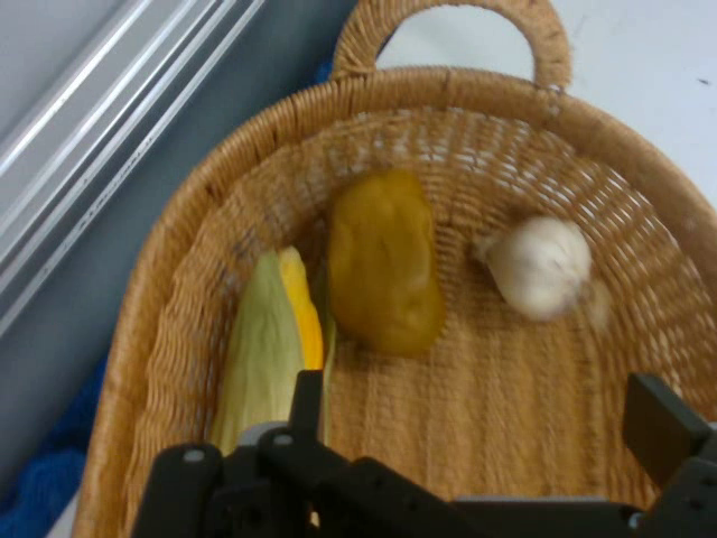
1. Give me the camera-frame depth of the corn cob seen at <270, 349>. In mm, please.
About 287 millimeters.
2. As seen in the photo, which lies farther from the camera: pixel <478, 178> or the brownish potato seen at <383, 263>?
It's pixel <478, 178>.
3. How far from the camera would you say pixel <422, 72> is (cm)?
I'd estimate 32.3 centimeters.
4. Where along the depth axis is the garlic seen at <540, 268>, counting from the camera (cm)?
Its depth is about 31.5 centimeters.
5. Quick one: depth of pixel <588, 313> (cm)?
Estimated at 34.6 centimeters.
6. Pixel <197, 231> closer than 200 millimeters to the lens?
nope
